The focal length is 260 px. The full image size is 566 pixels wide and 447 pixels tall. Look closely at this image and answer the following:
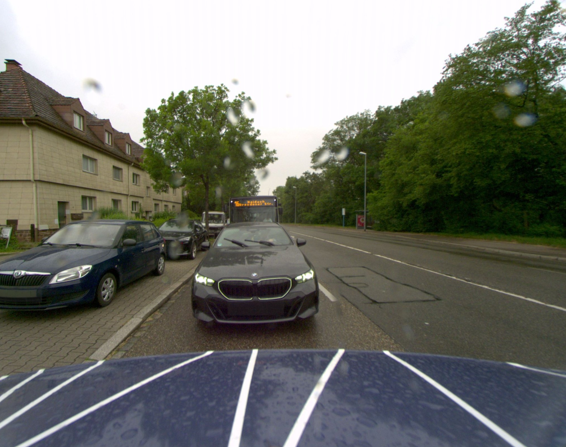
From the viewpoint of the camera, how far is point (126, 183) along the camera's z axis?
67.8 ft

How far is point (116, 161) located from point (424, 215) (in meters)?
28.7

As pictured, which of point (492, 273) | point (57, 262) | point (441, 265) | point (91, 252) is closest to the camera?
point (57, 262)

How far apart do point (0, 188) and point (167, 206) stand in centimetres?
2195

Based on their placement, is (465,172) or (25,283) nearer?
(25,283)

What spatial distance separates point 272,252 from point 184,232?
7979 millimetres

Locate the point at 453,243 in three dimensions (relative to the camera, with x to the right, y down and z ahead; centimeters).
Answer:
(1120, 131, 1850)

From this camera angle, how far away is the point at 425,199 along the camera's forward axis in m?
23.1

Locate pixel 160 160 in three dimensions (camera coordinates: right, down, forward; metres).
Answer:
(-6.49, -3.28, 12.65)

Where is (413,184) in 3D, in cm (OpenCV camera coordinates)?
(1136, -351, 2409)

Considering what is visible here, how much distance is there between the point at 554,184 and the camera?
53.8 feet

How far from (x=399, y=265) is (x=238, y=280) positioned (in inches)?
275

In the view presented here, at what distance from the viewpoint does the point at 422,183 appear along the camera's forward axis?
78.0 ft

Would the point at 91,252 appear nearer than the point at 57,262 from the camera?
No

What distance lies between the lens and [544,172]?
1764cm

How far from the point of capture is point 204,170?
12.5 meters

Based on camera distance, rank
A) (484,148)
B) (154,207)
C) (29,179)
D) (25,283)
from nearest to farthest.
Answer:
(25,283) < (29,179) < (484,148) < (154,207)

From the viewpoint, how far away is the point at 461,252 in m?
13.2

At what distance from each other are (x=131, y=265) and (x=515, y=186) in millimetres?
21034

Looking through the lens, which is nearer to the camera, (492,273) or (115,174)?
(492,273)

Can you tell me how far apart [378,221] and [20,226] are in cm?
3446

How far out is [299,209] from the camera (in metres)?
80.7

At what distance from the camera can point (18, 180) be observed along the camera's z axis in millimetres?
11259
